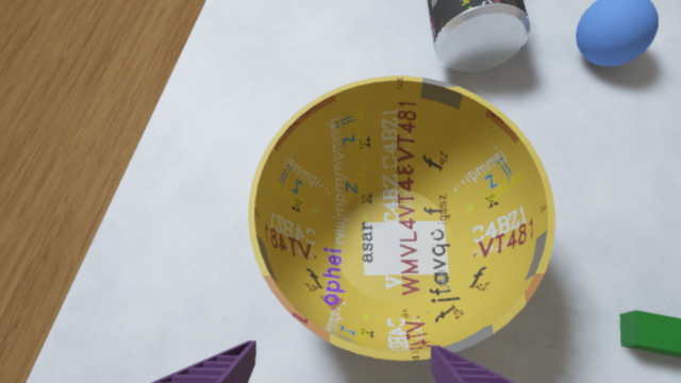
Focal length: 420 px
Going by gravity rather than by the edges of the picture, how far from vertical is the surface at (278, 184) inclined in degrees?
9
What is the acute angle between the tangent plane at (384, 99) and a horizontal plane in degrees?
86
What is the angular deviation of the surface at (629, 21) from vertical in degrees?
57
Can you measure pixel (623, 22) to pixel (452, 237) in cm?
20.8
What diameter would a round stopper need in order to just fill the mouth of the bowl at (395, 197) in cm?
16.2
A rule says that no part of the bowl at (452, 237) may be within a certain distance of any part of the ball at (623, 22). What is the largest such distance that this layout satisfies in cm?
14.3
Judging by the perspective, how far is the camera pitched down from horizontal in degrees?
66
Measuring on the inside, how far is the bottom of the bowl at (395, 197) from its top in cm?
8.6
